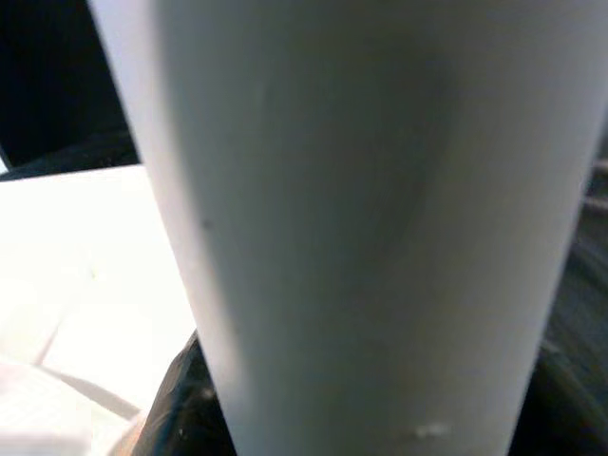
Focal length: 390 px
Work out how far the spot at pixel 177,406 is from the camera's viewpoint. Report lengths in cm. About 5.9 cm
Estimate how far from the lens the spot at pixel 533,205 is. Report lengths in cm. About 4.7 cm
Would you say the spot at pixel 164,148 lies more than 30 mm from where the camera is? Yep
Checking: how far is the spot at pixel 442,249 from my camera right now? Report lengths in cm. About 4.6 cm
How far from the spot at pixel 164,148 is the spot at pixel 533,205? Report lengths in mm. About 47 mm
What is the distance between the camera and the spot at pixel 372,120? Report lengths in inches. About 1.6 in
